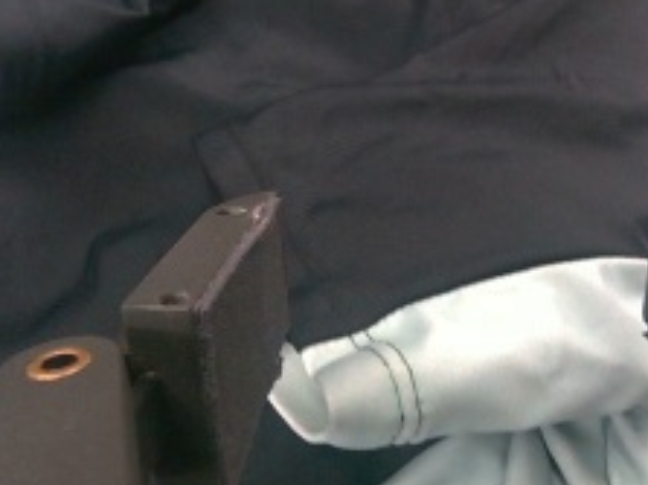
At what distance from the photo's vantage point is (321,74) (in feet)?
0.703

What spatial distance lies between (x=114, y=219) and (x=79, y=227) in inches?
0.52

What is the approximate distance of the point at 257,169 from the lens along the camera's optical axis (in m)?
0.164

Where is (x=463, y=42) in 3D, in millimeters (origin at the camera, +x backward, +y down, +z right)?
(-184, -60, 42)

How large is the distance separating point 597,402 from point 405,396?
0.139 ft

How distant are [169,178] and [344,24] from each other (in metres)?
0.079

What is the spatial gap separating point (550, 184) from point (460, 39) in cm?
5.8

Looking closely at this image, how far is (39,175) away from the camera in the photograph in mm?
216

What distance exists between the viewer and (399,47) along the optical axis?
0.207 metres

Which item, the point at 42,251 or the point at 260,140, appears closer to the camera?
the point at 260,140

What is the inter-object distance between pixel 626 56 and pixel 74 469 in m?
0.165

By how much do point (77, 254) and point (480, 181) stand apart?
0.126m

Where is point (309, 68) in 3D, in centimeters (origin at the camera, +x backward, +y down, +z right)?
(-21.7, -5.9, -0.4)

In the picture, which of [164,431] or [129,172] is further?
[129,172]

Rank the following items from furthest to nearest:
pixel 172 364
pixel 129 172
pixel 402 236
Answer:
pixel 129 172, pixel 402 236, pixel 172 364

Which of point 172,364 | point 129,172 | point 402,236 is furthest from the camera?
point 129,172

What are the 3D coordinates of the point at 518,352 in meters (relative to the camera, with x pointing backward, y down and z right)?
(-0.116, 0.021, 0.037)

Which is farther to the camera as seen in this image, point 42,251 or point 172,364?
point 42,251

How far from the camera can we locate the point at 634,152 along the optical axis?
0.505ft

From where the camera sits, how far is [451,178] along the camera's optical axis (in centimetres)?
15.6

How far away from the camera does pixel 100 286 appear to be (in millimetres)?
197

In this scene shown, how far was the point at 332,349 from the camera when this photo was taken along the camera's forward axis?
0.406 ft

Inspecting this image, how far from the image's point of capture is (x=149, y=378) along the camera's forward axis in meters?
0.075
